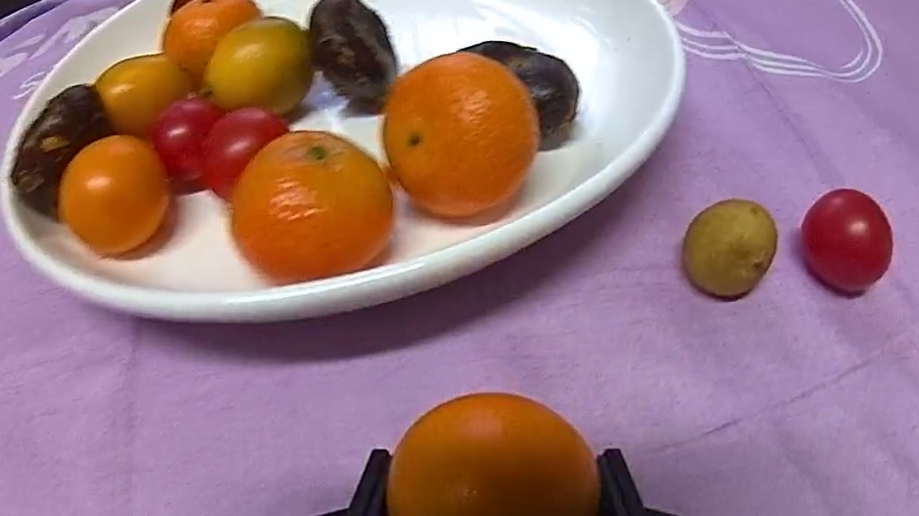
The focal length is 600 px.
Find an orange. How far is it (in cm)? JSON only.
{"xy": [494, 486], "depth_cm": 9.4}
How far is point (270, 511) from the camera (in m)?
0.13
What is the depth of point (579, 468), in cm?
10.1
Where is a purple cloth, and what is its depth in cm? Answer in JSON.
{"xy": [21, 446], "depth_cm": 13.4}
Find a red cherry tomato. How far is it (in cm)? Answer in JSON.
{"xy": [847, 238], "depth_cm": 15.4}
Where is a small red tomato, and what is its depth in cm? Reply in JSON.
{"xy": [239, 133], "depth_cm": 16.1}
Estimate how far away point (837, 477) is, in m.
0.13
